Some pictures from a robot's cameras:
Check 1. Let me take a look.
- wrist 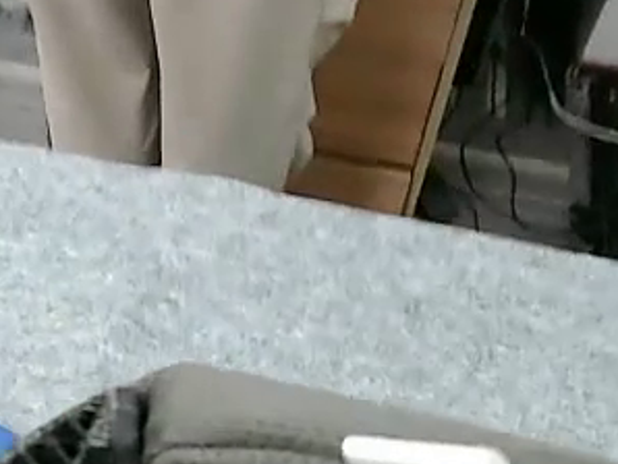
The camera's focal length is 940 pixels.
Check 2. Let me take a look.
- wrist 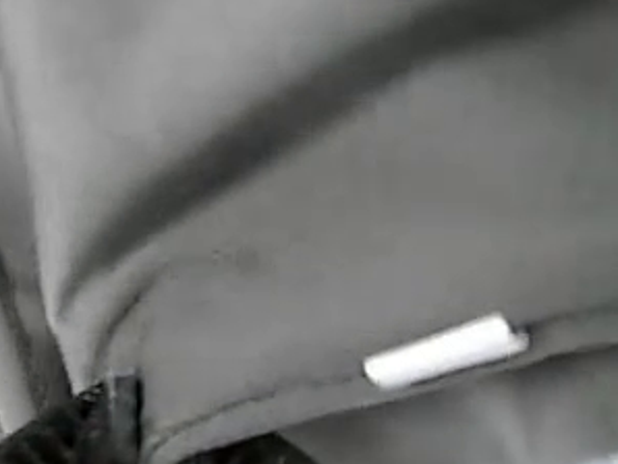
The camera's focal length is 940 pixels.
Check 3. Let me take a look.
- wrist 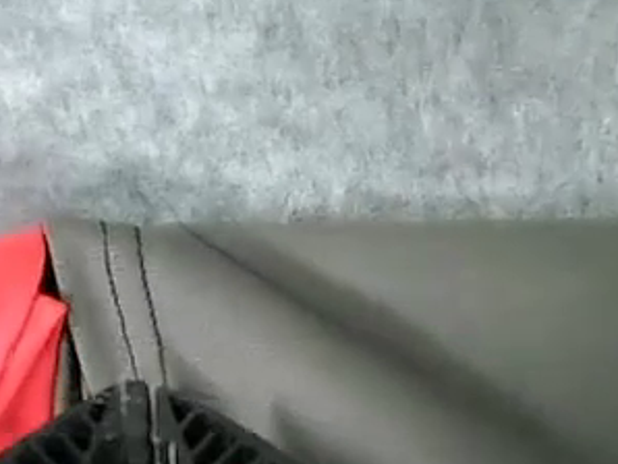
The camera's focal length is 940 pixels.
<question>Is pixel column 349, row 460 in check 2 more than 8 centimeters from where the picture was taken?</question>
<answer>yes</answer>
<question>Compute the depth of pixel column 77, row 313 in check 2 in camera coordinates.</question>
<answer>14.2 centimeters</answer>
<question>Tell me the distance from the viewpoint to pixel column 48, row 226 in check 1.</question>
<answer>59.1 centimeters</answer>
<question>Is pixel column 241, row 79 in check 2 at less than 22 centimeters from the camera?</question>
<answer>yes</answer>
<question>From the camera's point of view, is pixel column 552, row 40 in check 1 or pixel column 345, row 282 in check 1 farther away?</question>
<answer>pixel column 552, row 40 in check 1</answer>
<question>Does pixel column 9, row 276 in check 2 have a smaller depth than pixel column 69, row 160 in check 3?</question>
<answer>yes</answer>
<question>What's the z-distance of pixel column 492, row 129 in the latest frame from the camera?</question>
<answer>19.4 centimeters</answer>
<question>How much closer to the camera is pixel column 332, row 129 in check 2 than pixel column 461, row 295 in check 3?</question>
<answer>4.5 centimeters</answer>
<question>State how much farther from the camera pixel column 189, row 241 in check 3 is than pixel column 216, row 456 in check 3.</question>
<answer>7.0 centimeters</answer>
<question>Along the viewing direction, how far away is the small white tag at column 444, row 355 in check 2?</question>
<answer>13.7 centimeters</answer>
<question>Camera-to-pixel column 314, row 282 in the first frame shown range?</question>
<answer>56.9 centimeters</answer>
